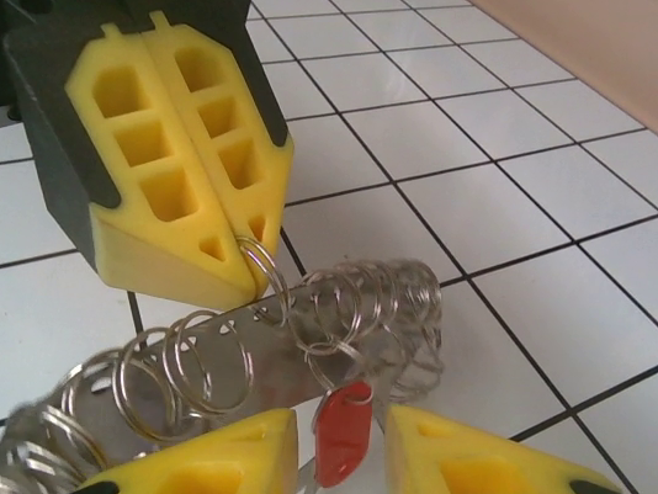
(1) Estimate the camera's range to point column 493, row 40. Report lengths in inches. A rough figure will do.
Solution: That's 23 inches.
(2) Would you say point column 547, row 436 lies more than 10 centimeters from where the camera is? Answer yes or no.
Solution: Yes.
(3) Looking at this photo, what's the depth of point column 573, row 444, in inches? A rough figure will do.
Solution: Approximately 10 inches.
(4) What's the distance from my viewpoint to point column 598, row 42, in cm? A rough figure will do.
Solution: About 55 centimeters from the camera.
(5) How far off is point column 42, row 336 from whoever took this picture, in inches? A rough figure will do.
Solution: Close to 10 inches.
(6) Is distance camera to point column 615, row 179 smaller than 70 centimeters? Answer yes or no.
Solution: Yes.
